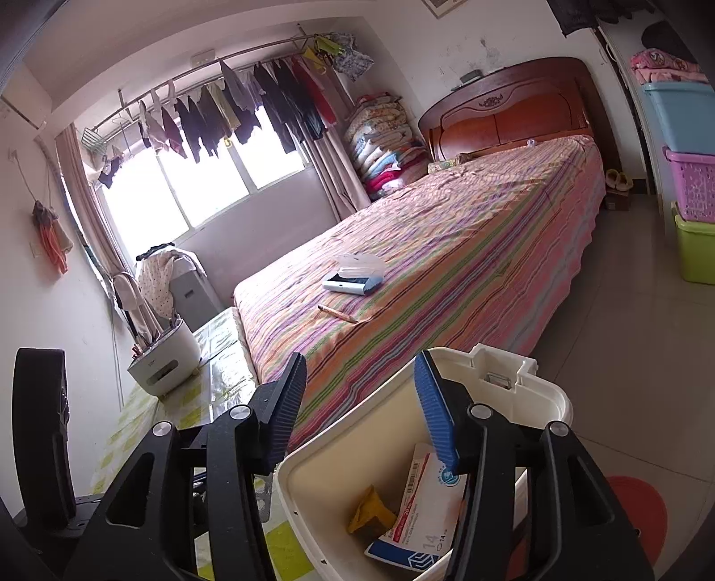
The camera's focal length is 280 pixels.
Distance, the spot at pixel (321,187) to the spot at pixel (396,99), in meters?
1.30m
Estimate how far from the lens the spot at pixel (209,439) is. In meters, please.
0.06m
At what distance from the camera does the spot at pixel (321,123) appear, in meters?
2.24m
what is distance of the spot at pixel (243,224) to the camera
In meters, please.
2.62m
